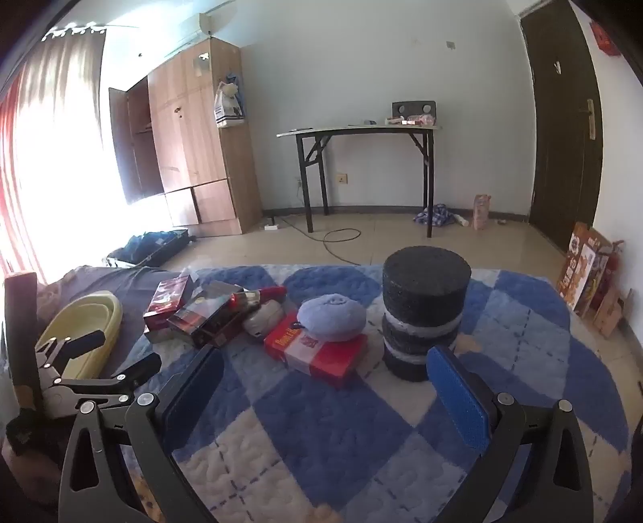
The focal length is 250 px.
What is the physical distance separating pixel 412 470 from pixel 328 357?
115mm

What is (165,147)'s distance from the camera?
1.543 m

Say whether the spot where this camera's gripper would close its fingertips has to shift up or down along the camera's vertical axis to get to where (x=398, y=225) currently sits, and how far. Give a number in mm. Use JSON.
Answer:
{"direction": "up", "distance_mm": 383}

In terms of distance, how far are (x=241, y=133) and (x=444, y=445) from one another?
2163mm

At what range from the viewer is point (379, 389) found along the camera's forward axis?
183 millimetres

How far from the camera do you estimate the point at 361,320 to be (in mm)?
202

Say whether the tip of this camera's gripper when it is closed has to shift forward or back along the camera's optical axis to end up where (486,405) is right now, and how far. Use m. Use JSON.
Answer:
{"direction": "back", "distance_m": 0.072}

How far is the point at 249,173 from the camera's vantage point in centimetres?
192.7

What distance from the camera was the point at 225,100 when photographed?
1361mm

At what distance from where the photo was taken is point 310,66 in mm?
1473

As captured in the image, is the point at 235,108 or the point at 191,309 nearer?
the point at 191,309

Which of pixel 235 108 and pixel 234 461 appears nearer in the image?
pixel 234 461

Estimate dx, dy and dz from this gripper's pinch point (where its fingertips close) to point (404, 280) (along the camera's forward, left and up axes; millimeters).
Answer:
(21, -50, 31)

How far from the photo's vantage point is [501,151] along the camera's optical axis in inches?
59.56

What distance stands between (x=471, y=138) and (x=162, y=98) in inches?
101.02

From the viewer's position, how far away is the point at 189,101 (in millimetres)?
1347

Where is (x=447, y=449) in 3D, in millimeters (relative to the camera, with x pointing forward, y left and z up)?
(128, -90, -129)

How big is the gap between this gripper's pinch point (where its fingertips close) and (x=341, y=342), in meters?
0.081

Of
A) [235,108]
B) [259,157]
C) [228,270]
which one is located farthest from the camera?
[259,157]

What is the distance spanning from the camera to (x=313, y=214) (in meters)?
2.115

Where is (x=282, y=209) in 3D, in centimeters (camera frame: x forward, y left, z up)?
(212.9, 36.2, 54.6)

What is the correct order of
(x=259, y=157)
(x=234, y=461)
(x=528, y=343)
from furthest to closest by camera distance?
(x=259, y=157) → (x=528, y=343) → (x=234, y=461)

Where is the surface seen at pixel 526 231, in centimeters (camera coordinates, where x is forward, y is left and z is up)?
(153.9, -169.8, 32.8)

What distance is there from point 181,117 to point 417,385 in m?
2.139

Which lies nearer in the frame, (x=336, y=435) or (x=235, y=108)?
(x=336, y=435)

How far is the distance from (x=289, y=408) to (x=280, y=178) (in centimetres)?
205.5

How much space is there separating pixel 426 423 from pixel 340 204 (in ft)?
6.552
